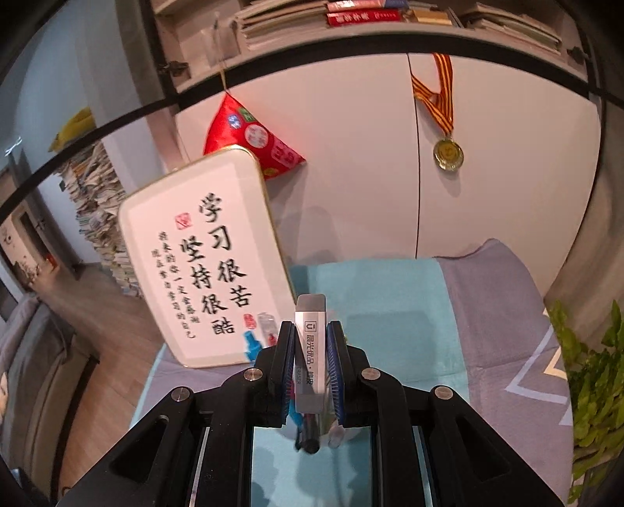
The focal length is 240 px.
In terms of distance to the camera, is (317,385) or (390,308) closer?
(317,385)

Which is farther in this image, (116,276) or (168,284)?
(116,276)

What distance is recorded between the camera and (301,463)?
18.3cm

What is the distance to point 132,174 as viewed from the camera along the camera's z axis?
48.6cm

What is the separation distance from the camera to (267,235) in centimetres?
23.4

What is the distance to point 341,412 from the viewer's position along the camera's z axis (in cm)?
6.9

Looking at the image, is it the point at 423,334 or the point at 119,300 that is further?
the point at 119,300

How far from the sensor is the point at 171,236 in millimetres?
234

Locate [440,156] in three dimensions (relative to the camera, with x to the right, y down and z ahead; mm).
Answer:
(250, -210, 379)

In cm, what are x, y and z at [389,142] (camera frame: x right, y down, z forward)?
(15.1, -23.7, 39.9)

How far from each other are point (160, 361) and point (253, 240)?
258 millimetres

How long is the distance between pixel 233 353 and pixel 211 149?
1.114 ft

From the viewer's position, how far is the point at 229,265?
0.798 feet

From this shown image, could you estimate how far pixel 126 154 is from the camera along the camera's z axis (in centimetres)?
44.3

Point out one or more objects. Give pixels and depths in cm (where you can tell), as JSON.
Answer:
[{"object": "grey eraser", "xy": [310, 347], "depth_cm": 11.5}, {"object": "red ornament", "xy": [254, 137], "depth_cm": 36.6}, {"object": "medal", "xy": [447, 154], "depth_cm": 36.6}, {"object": "green plant", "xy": [593, 374]}]

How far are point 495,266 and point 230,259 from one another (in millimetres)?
379

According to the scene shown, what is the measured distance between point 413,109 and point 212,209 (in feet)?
1.258

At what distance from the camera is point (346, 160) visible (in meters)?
0.447
